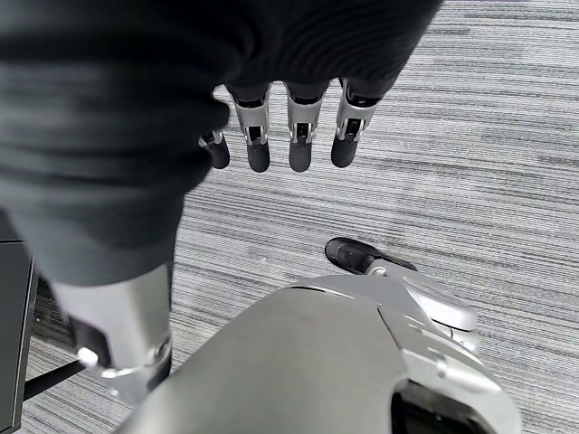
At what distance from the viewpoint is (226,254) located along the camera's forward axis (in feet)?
2.212

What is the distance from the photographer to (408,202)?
567 millimetres

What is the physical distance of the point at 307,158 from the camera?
0.666 feet

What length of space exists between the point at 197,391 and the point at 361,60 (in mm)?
105

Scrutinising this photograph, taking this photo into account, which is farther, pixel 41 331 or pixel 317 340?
pixel 41 331

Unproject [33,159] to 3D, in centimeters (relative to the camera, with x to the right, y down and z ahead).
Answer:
(-4.0, -1.1, 4.7)

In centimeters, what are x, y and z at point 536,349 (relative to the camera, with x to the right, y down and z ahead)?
(46.8, 21.6, 50.8)

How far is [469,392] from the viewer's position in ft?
0.426

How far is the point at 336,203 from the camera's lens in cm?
60.5

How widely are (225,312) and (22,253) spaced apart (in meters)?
0.399

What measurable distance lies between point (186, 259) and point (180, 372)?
0.645 metres

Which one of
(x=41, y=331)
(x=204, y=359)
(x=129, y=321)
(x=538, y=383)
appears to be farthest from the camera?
(x=41, y=331)

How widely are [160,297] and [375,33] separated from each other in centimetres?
8.5

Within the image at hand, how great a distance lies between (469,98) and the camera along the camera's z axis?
538mm

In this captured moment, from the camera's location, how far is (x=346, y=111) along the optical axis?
0.135 metres

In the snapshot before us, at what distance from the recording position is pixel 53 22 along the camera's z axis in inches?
1.49

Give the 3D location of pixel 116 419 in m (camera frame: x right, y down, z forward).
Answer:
(-0.428, 0.510, 0.763)

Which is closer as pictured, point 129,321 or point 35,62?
point 35,62

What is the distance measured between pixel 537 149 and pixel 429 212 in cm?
20.7

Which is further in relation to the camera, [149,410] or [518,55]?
[518,55]

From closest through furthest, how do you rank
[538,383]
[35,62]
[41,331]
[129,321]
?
1. [35,62]
2. [129,321]
3. [538,383]
4. [41,331]

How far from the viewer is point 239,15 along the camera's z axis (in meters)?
0.056

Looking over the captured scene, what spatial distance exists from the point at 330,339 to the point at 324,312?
1.8 centimetres
